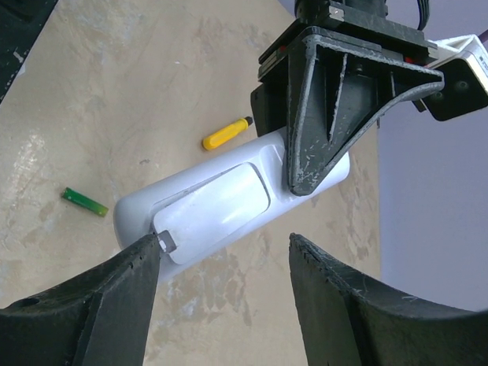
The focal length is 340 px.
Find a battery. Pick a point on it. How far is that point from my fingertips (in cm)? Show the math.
Where the fingertips would meet: pixel (224, 242), depth ≈ 14.8 cm
Battery: pixel (83, 201), depth ≈ 31.2 cm
Ahead = object depth − fingertip depth = 31.2 − 14.8 = 16.4 cm
Right of the fingertips ≈ -13.1 cm
Down from the fingertips ≈ -0.8 cm
Distance = √(ahead² + right² + down²) = √(16.4² + (-13.1)² + (-0.8)²) = 21.0 cm
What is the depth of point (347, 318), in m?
0.076
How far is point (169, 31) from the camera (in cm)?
44.0
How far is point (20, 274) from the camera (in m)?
0.273
